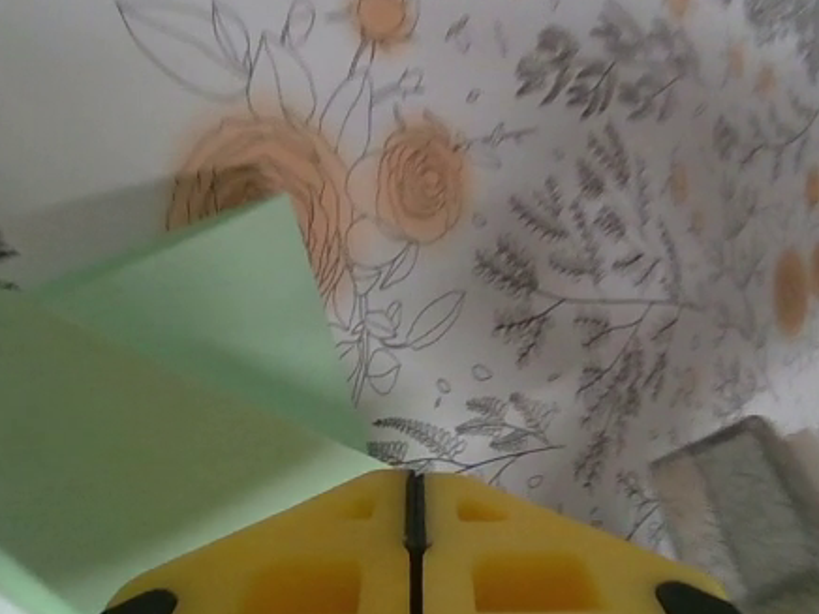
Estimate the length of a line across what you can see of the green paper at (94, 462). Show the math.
True span ≈ 3.8 cm
Edge pixels: (27, 608), (142, 361)
Apparent span = √((142 − 27)² + (608 − 361)²) = 272 px
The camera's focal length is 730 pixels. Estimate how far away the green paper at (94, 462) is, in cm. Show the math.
Depth = focal length × true span ÷ apparent span = 730 × 3.8 ÷ 272 = 10.2 cm
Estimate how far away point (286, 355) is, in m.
0.133
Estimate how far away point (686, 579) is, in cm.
6.4
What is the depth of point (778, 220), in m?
0.305
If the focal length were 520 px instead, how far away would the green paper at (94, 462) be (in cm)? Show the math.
Depth = focal length × true span ÷ apparent span = 520 × 3.8 ÷ 272 = 7.3 cm
